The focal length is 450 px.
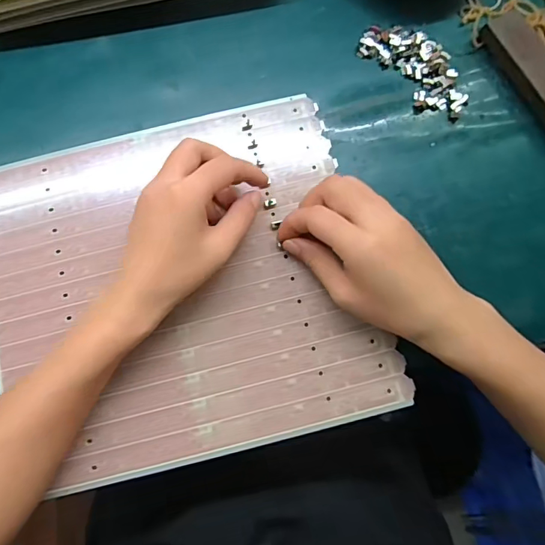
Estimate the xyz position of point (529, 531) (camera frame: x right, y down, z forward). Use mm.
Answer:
(438, 445, 937)

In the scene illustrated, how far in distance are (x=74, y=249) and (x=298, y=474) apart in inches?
11.05

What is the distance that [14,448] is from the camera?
0.27 m

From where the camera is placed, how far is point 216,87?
0.36 meters

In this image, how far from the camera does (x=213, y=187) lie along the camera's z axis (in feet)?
0.91

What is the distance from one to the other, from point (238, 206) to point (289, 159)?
0.07 meters

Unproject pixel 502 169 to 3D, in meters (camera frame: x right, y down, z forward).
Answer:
(0.179, -0.085, 0.381)

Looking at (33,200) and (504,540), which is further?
(504,540)

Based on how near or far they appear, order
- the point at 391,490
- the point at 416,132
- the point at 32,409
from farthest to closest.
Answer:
the point at 391,490 > the point at 416,132 > the point at 32,409

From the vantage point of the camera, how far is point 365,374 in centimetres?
34.2

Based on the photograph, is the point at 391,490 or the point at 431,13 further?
the point at 391,490

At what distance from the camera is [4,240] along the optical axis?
32.2cm

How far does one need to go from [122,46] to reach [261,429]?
325mm

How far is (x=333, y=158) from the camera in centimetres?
36.1

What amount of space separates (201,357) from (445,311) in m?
0.16

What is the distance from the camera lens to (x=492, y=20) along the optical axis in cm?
38.6

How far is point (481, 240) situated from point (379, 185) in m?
0.09

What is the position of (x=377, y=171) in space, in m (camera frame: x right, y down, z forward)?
(0.081, -0.083, 0.366)

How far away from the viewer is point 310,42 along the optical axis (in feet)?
1.23

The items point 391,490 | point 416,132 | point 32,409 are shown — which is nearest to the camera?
point 32,409

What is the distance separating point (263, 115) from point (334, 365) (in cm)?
19.9

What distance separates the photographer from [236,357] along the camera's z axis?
1.088ft

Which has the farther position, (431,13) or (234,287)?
(431,13)
